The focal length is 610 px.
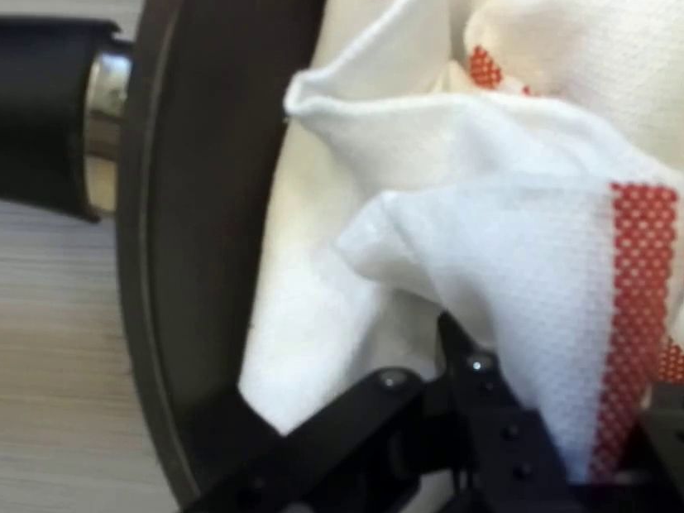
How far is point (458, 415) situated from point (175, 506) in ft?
0.513

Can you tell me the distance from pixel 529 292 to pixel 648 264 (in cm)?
2.0

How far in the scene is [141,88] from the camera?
0.120 meters

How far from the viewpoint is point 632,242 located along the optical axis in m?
0.096

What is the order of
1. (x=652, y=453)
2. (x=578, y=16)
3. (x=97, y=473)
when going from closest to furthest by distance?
(x=652, y=453) → (x=578, y=16) → (x=97, y=473)

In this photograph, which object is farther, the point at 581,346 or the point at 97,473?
the point at 97,473

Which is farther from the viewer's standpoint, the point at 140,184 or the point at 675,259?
the point at 140,184

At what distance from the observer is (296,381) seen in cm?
15.5

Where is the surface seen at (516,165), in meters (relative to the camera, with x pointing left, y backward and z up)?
(-0.034, -0.117, 0.018)

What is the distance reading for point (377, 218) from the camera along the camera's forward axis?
13.3 centimetres

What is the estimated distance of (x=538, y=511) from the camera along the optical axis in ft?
0.254

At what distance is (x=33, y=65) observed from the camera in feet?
0.415

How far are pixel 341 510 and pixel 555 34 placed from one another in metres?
0.113

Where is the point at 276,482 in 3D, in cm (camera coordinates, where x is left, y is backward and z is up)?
(1.0, -9.2, -3.4)

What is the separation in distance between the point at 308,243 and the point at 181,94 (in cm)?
4.8

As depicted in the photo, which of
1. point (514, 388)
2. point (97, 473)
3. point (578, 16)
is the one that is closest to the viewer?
point (514, 388)

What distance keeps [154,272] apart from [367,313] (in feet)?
0.167

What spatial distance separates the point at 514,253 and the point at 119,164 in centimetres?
8.0

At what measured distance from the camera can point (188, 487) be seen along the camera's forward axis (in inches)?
5.78

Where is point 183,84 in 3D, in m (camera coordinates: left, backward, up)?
(0.031, -0.125, 0.034)

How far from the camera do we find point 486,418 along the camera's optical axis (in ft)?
0.329

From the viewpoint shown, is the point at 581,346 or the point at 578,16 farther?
the point at 578,16

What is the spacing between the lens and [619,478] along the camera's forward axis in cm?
9.5
